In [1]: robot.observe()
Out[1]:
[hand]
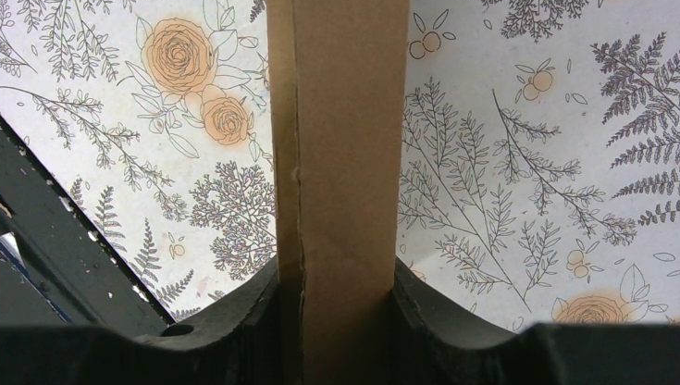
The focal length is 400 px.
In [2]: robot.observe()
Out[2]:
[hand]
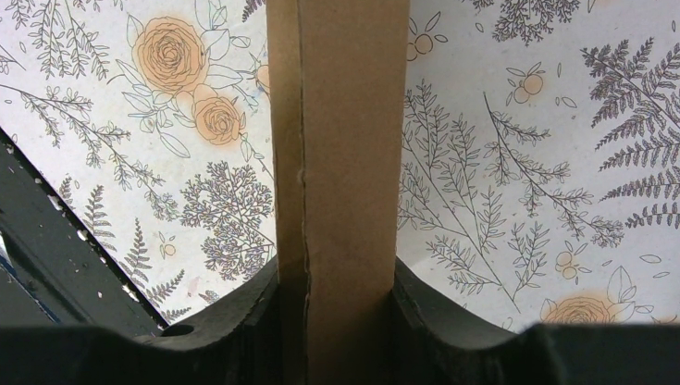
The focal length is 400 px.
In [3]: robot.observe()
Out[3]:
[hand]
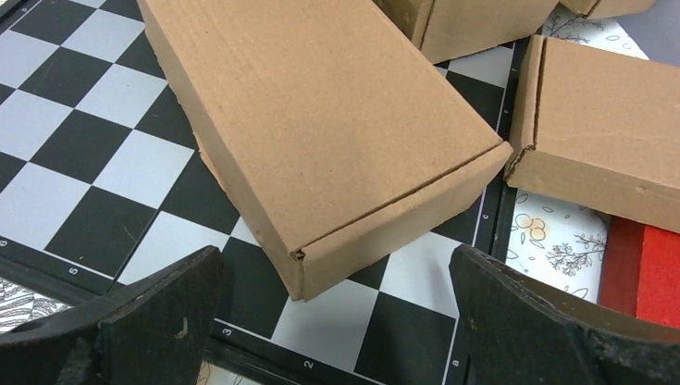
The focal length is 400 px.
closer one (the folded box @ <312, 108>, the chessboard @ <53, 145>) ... the folded box
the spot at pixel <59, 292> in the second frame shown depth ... 266 mm
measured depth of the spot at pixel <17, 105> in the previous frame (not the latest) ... 230 mm
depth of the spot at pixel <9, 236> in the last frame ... 173 mm
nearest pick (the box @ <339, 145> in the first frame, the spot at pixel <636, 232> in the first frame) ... the box @ <339, 145> in the first frame
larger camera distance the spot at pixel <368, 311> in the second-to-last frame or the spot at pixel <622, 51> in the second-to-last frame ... the spot at pixel <622, 51> in the second-to-last frame
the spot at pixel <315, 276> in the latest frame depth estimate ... 142 mm
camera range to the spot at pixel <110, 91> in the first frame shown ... 226 mm
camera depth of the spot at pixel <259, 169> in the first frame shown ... 233 mm
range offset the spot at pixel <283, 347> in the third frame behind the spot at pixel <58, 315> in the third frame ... 74 mm
